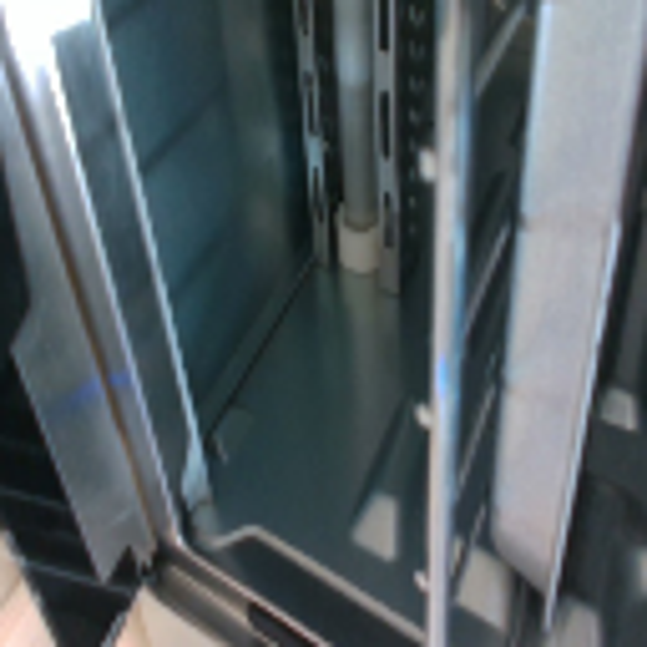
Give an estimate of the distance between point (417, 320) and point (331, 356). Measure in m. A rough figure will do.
~0.03 m
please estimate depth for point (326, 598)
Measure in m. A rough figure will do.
~0.16 m
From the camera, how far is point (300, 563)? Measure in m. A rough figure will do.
~0.16 m
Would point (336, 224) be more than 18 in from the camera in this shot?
no
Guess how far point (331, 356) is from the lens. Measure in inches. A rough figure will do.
~8 in
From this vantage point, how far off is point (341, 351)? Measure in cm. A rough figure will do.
~20 cm
